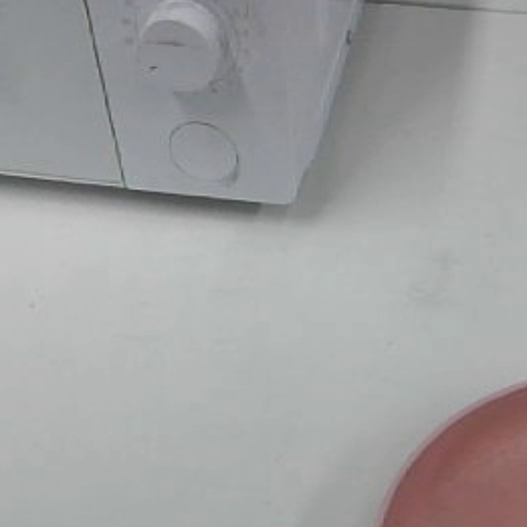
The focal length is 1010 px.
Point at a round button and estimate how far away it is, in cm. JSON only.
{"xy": [202, 150], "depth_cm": 49.9}
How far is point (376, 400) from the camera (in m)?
0.45
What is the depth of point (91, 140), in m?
0.51
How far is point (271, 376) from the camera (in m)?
0.46
